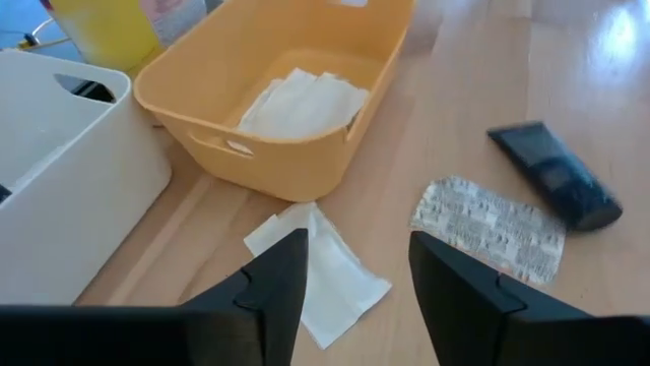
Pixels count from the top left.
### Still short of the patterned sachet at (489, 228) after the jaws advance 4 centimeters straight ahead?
yes

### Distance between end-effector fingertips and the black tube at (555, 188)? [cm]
17.9 centimeters

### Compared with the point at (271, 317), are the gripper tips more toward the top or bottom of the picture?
top

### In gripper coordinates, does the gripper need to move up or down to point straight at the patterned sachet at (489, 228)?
down

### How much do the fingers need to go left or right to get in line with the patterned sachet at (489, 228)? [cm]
9.7 centimeters to the right

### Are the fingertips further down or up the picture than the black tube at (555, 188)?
down

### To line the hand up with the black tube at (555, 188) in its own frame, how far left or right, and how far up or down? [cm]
14.1 centimeters to the right, 2.0 centimeters down

